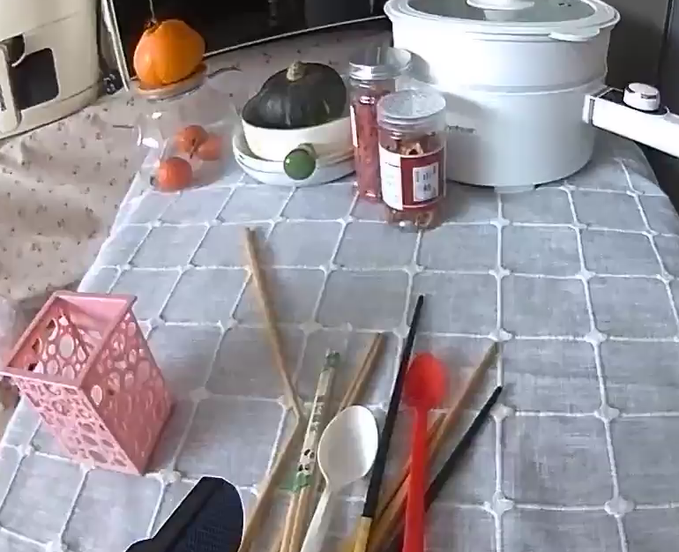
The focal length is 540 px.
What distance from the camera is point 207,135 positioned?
2.133 ft

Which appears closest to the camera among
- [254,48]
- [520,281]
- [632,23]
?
[520,281]

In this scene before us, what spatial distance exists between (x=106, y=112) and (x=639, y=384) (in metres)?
0.708

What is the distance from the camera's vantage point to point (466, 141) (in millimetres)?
482

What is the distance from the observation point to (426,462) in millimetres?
305

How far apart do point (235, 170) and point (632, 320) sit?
0.457 m

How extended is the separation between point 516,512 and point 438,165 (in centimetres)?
29.2

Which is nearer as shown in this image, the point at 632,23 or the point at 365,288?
the point at 365,288

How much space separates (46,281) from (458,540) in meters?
0.690

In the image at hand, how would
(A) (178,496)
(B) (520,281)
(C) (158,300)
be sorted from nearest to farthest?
(A) (178,496)
(B) (520,281)
(C) (158,300)

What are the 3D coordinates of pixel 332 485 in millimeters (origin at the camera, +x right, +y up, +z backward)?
(-8, -120, -300)

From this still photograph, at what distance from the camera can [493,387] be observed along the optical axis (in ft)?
1.133

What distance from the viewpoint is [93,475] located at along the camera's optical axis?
0.341 meters

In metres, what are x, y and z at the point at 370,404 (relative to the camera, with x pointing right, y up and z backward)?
(0.019, -0.085, -0.354)

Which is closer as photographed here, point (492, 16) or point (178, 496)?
point (178, 496)

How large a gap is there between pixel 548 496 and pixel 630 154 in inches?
17.21

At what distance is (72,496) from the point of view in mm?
328

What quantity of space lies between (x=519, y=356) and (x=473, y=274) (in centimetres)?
9.3

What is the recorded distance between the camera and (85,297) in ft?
1.096

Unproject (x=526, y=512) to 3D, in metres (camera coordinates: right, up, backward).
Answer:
(0.101, -0.133, -0.270)

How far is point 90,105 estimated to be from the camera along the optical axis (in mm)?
696

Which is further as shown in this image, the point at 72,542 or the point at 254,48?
the point at 254,48

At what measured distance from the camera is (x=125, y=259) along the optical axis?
1.717 feet
